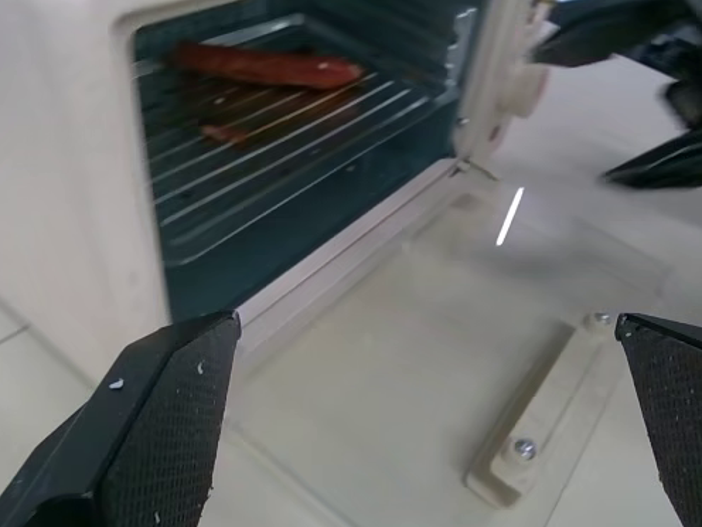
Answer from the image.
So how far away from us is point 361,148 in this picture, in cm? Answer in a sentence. The distance from the camera to point 361,148 is 30.6 cm.
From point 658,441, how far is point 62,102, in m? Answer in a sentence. The real-world distance between point 658,441 and point 62,102 is approximately 0.148 m.
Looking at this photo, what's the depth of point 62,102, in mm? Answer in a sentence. The distance between the lens and point 62,102 is 140 mm.
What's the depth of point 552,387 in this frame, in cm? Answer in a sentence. Looking through the camera, point 552,387 is about 28.7 cm away.
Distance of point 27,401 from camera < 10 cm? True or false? false
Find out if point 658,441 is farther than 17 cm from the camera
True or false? false
